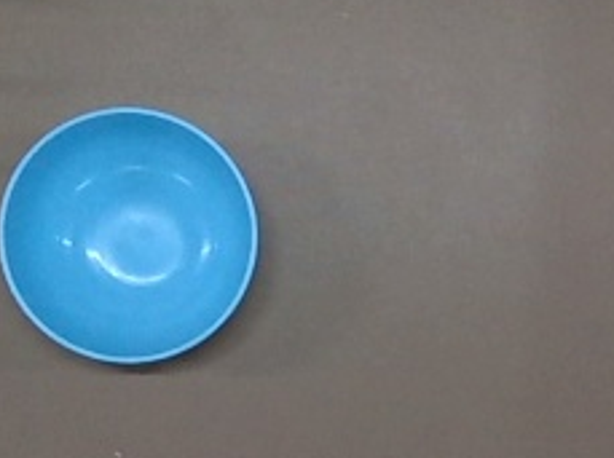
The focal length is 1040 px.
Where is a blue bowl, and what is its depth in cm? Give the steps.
Position in the image: (127, 212)
Opposite edges: (1, 235), (256, 235)
Apparent size = 256 − 1 = 255 px
Actual size ≈ 13.4 cm
Depth = focal length × actual size / apparent size = 1040 × 13.4 / 255 = 54.7 cm
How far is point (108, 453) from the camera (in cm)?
59.5
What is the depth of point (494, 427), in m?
0.616
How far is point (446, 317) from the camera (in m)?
0.611
